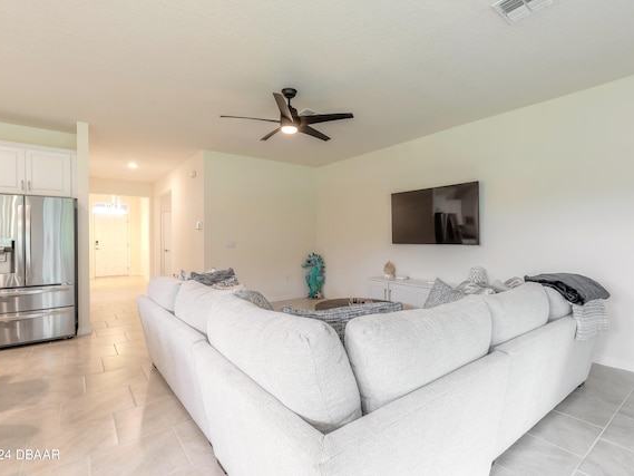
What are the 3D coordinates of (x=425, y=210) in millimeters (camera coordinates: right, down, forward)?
(1431, -367, 4203)

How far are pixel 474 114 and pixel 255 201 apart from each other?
11.8ft

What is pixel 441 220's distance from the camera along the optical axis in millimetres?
4007

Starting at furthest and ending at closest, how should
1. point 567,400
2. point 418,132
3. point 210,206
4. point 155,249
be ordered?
point 155,249 > point 210,206 > point 418,132 > point 567,400

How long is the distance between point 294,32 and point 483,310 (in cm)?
210

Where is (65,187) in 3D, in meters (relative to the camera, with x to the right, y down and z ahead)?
(-3.04, -0.61, 4.01)

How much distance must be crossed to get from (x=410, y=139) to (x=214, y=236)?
11.0 ft

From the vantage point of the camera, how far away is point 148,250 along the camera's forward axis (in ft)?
27.8

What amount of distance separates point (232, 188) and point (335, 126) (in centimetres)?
224

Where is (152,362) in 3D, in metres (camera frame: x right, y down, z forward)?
(-1.52, 1.15, 3.03)

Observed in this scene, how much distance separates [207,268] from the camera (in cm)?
513

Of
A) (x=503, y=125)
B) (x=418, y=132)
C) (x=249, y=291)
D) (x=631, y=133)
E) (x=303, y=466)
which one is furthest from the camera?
(x=418, y=132)

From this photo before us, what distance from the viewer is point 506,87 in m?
2.93

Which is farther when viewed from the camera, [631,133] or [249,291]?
[631,133]

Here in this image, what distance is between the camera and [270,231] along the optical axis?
582cm

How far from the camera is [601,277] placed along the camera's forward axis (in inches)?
113

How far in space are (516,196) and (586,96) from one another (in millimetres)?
1077

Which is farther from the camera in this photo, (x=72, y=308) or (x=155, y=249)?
(x=155, y=249)

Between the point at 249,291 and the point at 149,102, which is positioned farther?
the point at 149,102

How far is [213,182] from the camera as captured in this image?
205 inches

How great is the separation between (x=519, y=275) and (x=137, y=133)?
4948 millimetres

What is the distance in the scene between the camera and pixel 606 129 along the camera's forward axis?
285cm

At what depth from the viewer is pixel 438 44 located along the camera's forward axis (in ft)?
7.56
